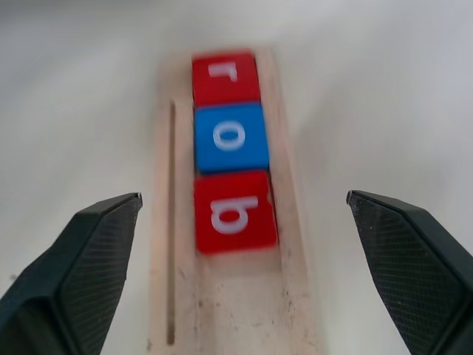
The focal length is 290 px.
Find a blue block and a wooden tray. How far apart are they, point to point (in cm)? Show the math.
Blue block: pixel (230, 132), depth ~ 12.9 cm
Wooden tray: pixel (242, 303), depth ~ 11.4 cm
Difference across the image ~ 6.9 cm
Depth difference = 12.9 - 11.4 = 1.5 cm
Straight-line distance = sqrt(difference across the image**2 + depth difference**2) = sqrt(6.9**2 + 1.5**2) = 7.1 cm
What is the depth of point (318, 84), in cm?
14.7
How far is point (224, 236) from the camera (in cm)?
10.9
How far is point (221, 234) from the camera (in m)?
0.110
